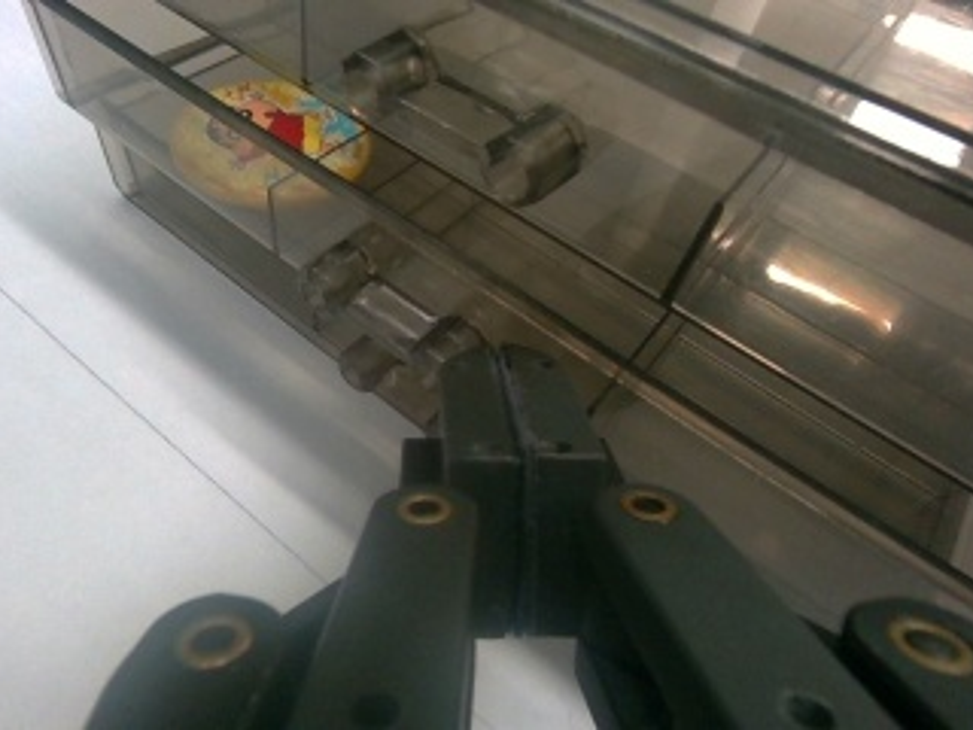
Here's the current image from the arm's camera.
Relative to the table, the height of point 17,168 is 0 cm.
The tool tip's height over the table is 5 cm.
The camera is 14 cm above the table.
